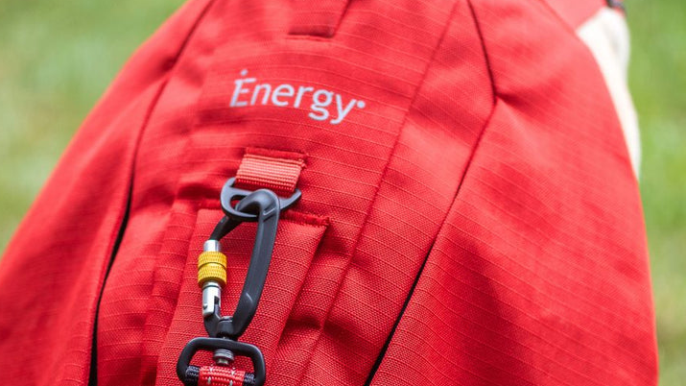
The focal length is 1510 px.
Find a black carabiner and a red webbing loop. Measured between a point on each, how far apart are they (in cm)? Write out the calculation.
Black carabiner: at (259, 255), depth ≈ 60.4 cm
Red webbing loop: at (270, 171), depth ≈ 62.9 cm
Offset across the image ≈ 3.7 cm
Depth offset = 62.9 - 60.4 = 2.5 cm
Total distance = √(offset across the image² + depth offset²) = √(3.7² + 2.5²) = 4.5 cm
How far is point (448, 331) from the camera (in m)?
0.62
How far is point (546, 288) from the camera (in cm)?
63.8
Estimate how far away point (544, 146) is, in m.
0.66
